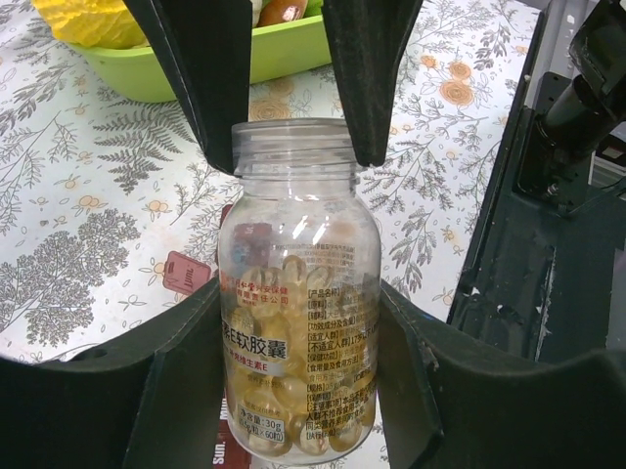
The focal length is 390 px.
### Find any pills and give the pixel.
(293,401)

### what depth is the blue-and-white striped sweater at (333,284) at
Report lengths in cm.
I'd need a view that shows the blue-and-white striped sweater, and this one doesn't.

